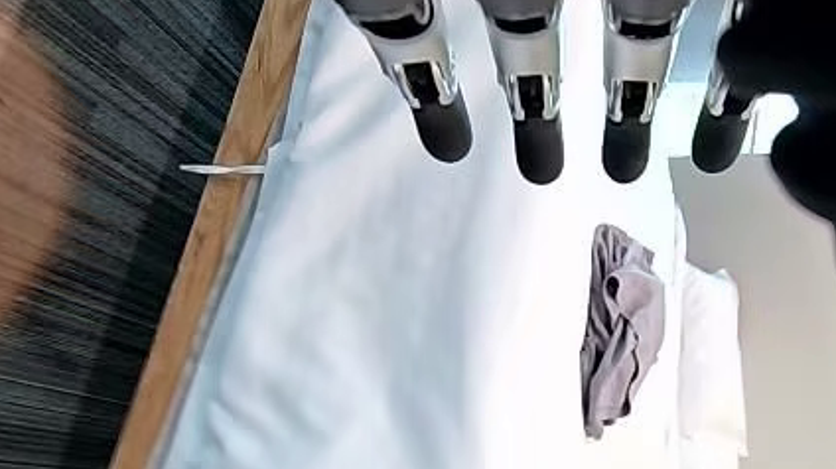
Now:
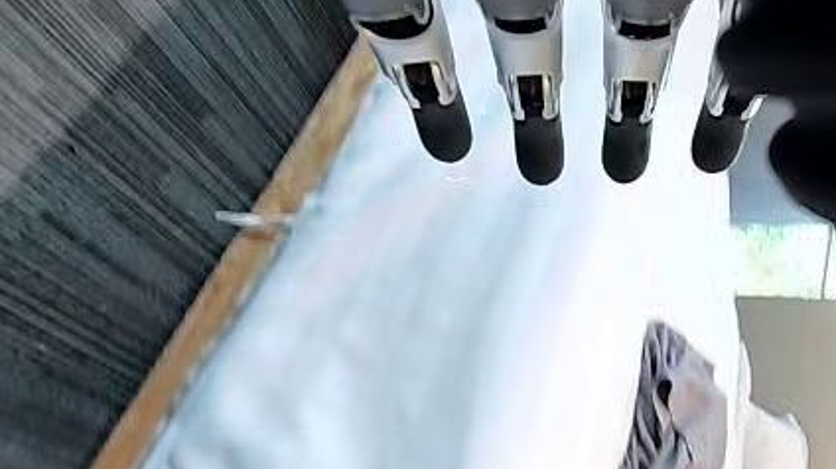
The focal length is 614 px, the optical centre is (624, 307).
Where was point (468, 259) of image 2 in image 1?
[436, 202]
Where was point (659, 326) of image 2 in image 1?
[605, 229]
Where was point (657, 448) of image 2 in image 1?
[609, 333]
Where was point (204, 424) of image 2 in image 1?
[238, 363]
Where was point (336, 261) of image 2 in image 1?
[318, 212]
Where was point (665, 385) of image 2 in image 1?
[613, 282]
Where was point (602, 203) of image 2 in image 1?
hidden
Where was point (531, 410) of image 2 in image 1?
[509, 327]
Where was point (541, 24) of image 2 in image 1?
on the gripper
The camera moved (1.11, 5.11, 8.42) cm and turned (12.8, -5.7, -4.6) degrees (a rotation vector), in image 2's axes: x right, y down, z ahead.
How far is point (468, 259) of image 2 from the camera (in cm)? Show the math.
In image 1: (436, 202)
Lens distortion: small
Without the rotation = (436, 202) rotated by (-12.8, 5.7, 4.6) degrees = (507, 329)
Parallax in y = 329 - 259 = 70 px
Pixels from centre = 329 - 307 = 22 px
Depth = (focal length * move down - pixels from centre * move ahead) / parallax = (614 * 5.11 - 22 * 8.42) / 70 = (3137.54 - 185.24) / 70 = 2952.3 / 70 = 42.2 cm
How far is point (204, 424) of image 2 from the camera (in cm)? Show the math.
In image 1: (238, 363)
Lens distortion: small
Without the rotation = (238, 363) rotated by (-12.8, 5.7, 4.6) degrees = (297, 470)
Parallax in x = 297 - 204 = 93 px
Pixels from centre = 297 - 624 = -327 px
Depth = (focal length * move right - pixels from centre * move ahead) / parallax = (614 * 1.11 - (-327) * 8.42) / 93 = (681.54 - (-2753.34)) / 93 = 3434.88 / 93 = 36.9 cm
